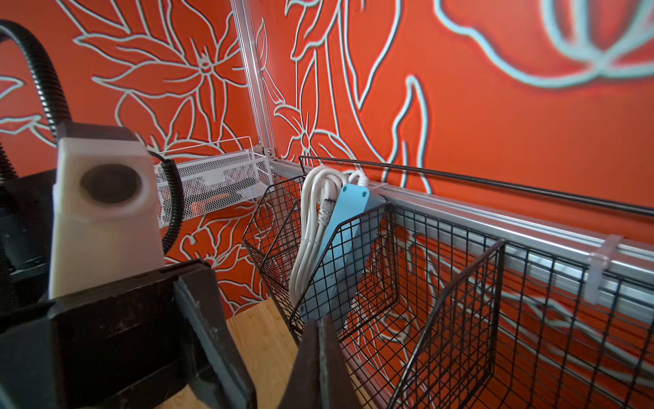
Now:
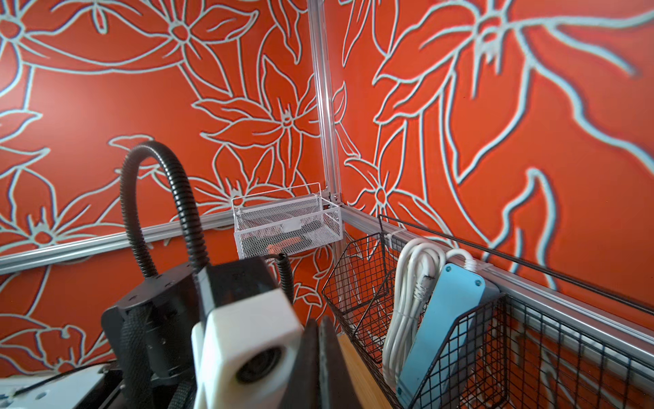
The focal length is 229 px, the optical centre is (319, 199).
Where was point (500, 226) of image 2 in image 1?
[391, 144]
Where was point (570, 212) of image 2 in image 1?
[436, 113]
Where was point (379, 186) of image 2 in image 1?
[303, 130]
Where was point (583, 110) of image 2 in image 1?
[440, 2]
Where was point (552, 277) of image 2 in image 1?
[426, 180]
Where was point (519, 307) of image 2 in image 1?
[400, 212]
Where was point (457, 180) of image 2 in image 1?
[358, 105]
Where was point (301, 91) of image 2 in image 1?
[220, 32]
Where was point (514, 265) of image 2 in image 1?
[403, 179]
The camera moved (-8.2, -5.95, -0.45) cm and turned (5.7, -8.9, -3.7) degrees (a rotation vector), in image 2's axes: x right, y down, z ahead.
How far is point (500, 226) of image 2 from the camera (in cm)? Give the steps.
Same point in image 1: (391, 144)
Lens distortion: small
Without the rotation = (391, 144) rotated by (-5.7, 8.9, 3.7) degrees = (434, 171)
Shift in x = 434 - 500 = -66 px
Pixels from centre = 434 - 319 = 115 px
Depth = (focal length × move right - pixels from centre × move ahead) / shift = (229 × (-8.2) - 115 × (-0.45)) / (-66) = (-1877.8 - (-51.75)) / (-66) = -1826.05 / (-66) = 27.7 cm
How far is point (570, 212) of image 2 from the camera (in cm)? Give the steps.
Same point in image 1: (436, 113)
Lens distortion: small
Without the rotation = (436, 113) rotated by (-5.7, 8.9, 3.7) degrees = (486, 140)
Shift in x = 486 - 570 = -84 px
Pixels from centre = 486 - 319 = 167 px
Depth = (focal length × move right - pixels from centre × move ahead) / shift = (229 × (-8.2) - 167 × (-0.45)) / (-84) = (-1877.8 - (-75.15)) / (-84) = -1802.65 / (-84) = 21.5 cm
